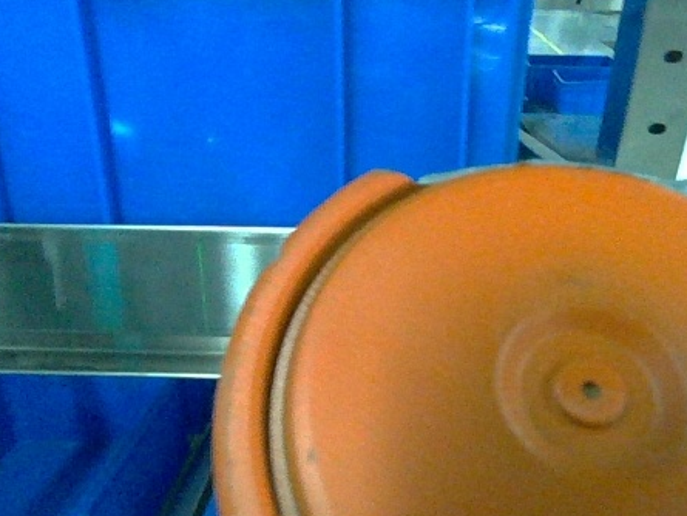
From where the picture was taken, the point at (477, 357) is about 7.8 cm away.
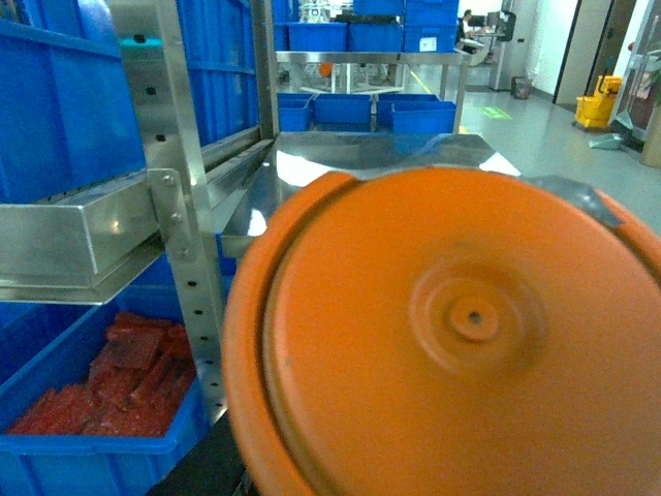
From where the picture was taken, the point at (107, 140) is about 53.5 cm away.
